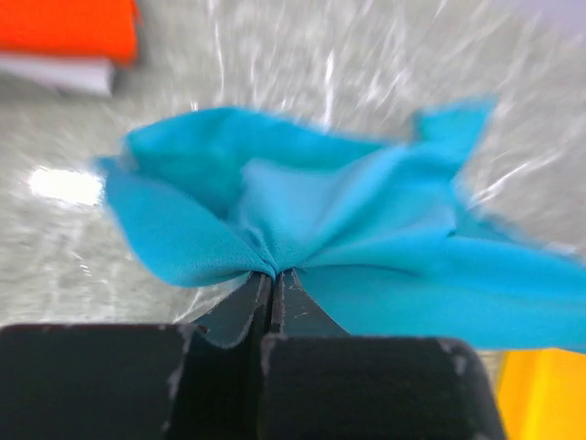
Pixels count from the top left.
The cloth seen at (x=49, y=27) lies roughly 24 centimeters from the fingertips.
